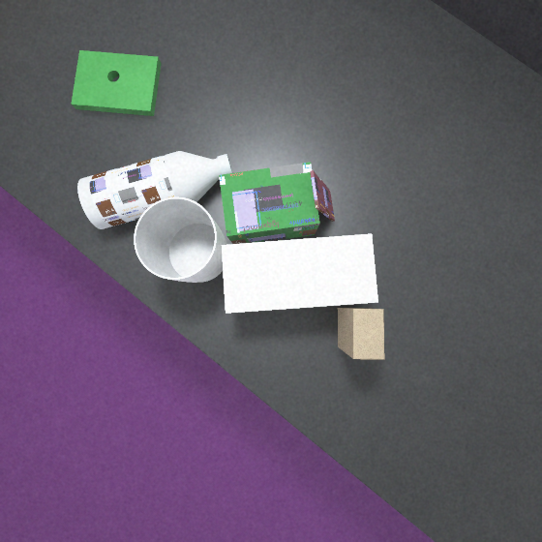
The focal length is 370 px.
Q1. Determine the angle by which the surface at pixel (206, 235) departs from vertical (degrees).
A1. 90°.

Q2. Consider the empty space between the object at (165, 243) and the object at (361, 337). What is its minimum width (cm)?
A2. 15.7 cm.

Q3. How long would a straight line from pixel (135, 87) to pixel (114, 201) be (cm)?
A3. 18.2 cm.

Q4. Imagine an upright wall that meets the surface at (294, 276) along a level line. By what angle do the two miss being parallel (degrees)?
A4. 90°.

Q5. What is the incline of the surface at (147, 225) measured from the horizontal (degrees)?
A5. 90°.

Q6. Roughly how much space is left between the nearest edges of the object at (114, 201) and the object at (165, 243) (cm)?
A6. 1.7 cm.

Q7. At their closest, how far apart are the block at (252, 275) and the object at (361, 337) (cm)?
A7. 0.4 cm.

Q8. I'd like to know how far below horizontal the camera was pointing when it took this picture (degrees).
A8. 85°.

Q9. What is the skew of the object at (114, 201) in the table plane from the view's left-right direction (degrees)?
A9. 16°.

